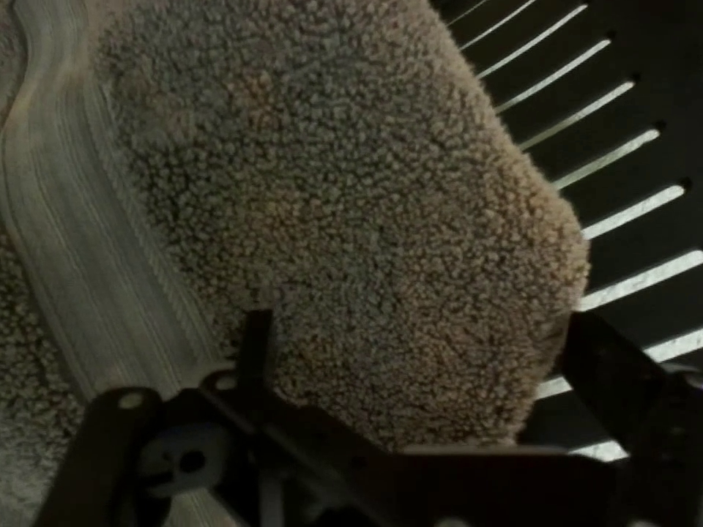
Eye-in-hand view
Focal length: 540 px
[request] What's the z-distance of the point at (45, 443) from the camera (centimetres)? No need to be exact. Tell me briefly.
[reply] Around 15cm.
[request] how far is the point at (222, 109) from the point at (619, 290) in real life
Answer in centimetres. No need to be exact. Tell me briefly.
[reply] Around 16cm.
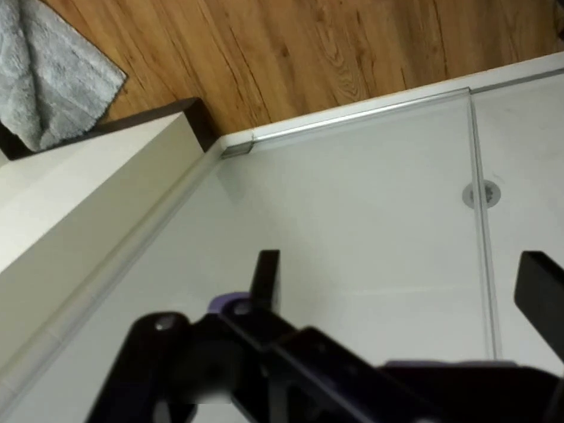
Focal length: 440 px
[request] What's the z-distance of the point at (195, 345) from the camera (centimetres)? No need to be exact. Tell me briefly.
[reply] Around 11cm.
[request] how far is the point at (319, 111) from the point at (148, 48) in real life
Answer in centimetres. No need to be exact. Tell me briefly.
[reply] Around 65cm.
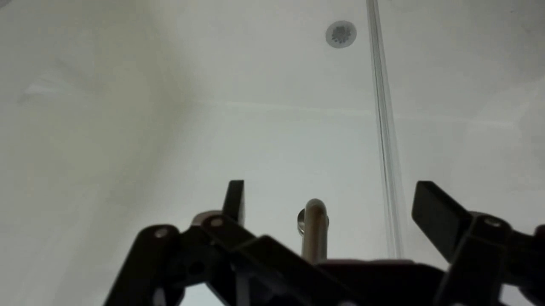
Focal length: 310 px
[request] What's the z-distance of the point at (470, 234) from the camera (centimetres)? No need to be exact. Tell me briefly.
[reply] Around 10cm.
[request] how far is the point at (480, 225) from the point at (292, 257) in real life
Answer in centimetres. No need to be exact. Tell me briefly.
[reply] Around 7cm.
